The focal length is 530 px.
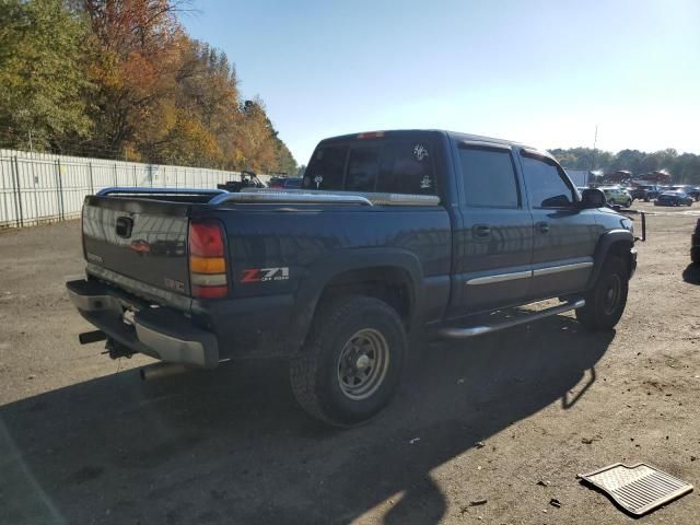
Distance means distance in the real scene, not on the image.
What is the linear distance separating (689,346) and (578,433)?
9.86ft

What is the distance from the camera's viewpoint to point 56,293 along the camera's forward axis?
744 centimetres

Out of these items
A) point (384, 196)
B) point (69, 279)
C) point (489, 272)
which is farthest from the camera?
point (69, 279)

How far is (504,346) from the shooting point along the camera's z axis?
570cm

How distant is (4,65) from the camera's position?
1858 cm

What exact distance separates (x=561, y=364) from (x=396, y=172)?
2499 millimetres

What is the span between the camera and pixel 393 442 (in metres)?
3.55

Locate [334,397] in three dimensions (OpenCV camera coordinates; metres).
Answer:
(-0.10, 0.89, 3.50)

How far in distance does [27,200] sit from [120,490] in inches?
602

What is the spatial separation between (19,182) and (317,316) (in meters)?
14.9

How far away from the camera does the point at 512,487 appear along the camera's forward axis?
3.05 metres

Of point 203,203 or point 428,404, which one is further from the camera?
point 428,404

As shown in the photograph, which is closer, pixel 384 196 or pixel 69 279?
pixel 384 196

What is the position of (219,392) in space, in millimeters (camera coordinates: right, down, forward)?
(-1053, 1044, 4266)

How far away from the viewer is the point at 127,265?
3645 mm

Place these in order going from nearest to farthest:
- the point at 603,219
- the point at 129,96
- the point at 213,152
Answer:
the point at 603,219, the point at 129,96, the point at 213,152

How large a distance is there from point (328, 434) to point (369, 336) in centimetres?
73

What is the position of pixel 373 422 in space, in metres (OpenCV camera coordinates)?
(0.17, 1.16, 3.82)

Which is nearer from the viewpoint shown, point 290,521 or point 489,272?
point 290,521

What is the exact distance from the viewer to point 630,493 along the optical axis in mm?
2994

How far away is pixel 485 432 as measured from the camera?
371cm

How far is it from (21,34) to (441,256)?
70.1 ft

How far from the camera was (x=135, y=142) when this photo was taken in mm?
37750
